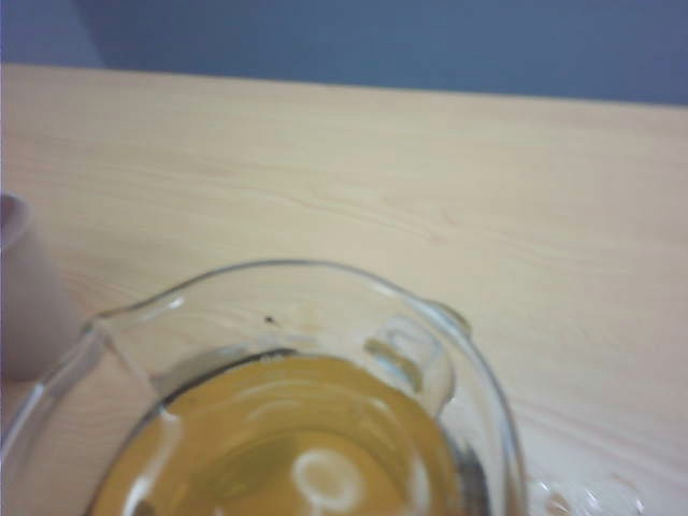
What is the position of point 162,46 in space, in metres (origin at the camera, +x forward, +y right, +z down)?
(0.614, -0.234, -0.262)

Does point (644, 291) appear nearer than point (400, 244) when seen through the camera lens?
Yes

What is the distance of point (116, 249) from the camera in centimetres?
37.4

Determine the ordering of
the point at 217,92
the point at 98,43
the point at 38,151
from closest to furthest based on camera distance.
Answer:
the point at 38,151
the point at 217,92
the point at 98,43

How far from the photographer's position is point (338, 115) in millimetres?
497

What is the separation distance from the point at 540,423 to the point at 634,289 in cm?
11.3

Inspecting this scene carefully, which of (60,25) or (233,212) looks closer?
(233,212)

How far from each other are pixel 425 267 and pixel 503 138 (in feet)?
0.577

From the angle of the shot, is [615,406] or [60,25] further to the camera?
[60,25]

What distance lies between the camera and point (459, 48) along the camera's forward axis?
48.9 cm

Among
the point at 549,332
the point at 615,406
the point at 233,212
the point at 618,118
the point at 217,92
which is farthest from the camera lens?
the point at 217,92

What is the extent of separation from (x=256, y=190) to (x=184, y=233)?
0.070 meters

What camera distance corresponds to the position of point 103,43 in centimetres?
64.5

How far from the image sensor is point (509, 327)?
0.935ft

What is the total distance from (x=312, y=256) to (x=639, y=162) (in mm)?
267

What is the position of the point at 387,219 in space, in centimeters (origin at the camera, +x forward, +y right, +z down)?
(36.7, 2.8, -2.8)

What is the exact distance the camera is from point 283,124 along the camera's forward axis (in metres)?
0.495

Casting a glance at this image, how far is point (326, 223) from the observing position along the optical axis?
1.220 ft

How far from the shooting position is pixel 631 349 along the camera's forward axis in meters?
0.266

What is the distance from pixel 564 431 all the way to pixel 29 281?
0.294 metres

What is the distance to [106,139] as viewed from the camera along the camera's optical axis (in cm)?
50.8

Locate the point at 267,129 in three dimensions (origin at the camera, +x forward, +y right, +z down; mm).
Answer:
(489, -83, -127)

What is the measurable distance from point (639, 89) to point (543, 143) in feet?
0.408
